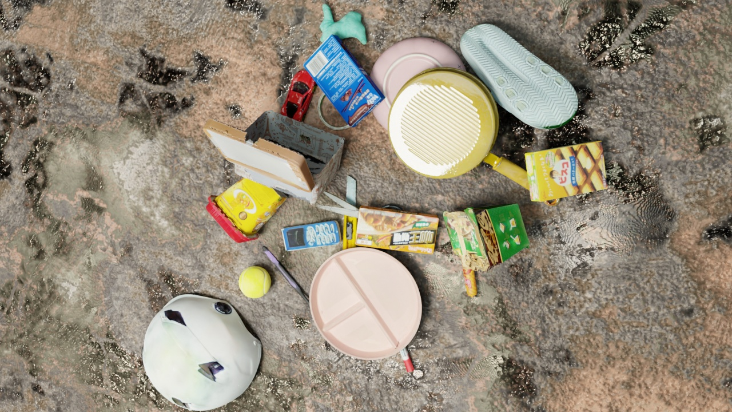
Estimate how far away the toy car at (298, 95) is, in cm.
103.7
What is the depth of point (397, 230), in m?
1.002
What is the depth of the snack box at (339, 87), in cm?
99.2
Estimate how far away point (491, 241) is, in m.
0.896
